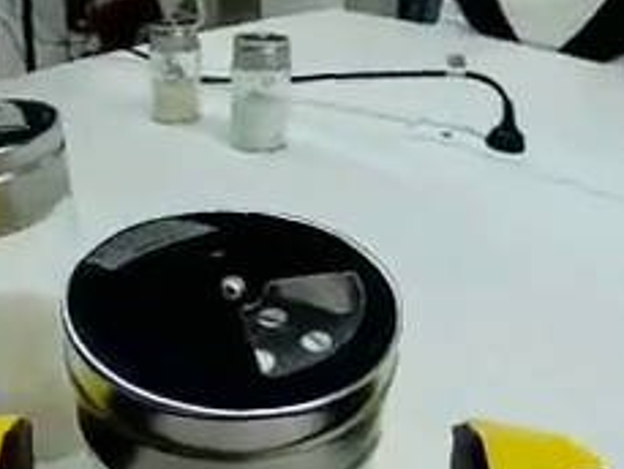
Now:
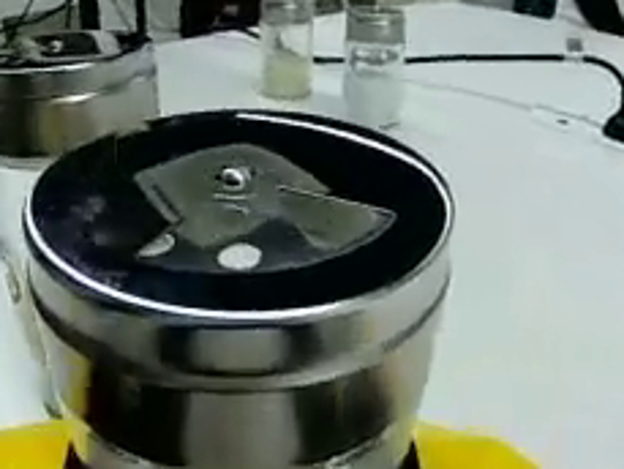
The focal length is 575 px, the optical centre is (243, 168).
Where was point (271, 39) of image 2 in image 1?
[161, 65]
